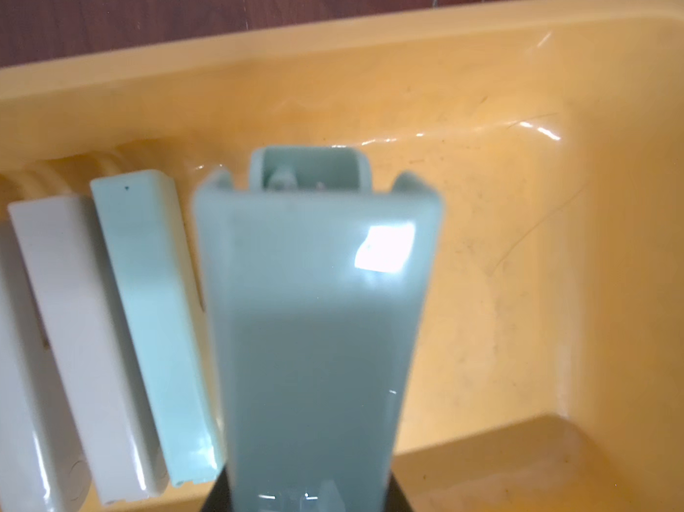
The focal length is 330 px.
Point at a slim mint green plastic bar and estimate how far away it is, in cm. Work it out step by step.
Location: (135, 198)
Edge pixels: (129, 173), (202, 481)
Size in the image = sqrt((202 - 129)^2 + (481 - 173)^2) = 317 px
Physical size ≈ 13.7 cm
Distance from the camera = focal length * physical size / size in the image = 330 * 13.7 / 317 = 14.3 cm
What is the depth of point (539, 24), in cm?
10.8
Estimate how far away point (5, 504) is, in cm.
15.3
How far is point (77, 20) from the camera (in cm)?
15.4
